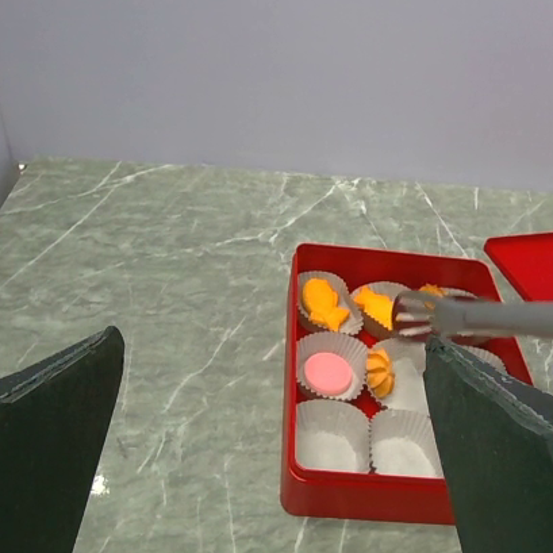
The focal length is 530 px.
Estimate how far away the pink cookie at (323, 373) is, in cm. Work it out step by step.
Physical size ~ 4.3 cm
Opposite edges: (304, 373), (352, 373)
Apparent size = 352 - 304 = 48 px
Depth = focal length * physical size / apparent size = 530 * 4.3 / 48 = 47.5 cm
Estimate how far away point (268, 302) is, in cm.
55.2
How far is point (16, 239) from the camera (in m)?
0.580
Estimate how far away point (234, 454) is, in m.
0.422
